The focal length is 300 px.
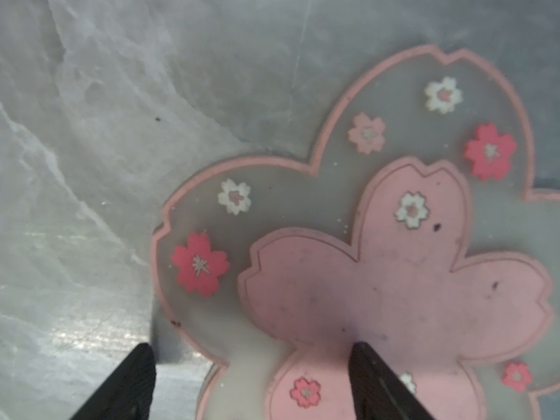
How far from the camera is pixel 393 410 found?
0.238ft

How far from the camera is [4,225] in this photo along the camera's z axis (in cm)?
8.3

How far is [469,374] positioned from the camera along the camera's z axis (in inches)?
4.41

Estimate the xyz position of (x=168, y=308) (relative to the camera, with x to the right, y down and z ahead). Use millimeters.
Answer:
(-36, 30, 95)

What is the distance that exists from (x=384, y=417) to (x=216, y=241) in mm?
60

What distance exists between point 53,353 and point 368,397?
3.89 inches

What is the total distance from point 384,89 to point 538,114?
0.047m

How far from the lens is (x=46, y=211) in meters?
0.083

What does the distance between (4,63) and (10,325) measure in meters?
0.076

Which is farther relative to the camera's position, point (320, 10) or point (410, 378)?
point (410, 378)

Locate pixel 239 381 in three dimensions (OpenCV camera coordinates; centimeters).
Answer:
(-1.4, 5.4, 10.4)

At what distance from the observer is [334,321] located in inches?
3.98

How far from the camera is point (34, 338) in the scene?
0.092 meters

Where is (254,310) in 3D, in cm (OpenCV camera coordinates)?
(-0.9, 3.0, 9.8)

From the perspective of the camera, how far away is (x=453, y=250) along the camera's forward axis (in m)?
0.100

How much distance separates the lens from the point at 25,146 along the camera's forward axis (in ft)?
0.258

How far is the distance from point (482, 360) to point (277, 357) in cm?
7.0

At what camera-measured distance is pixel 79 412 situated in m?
0.065

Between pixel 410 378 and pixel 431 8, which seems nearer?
pixel 431 8

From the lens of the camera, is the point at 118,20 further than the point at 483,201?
No

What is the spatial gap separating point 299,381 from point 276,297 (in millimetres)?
30
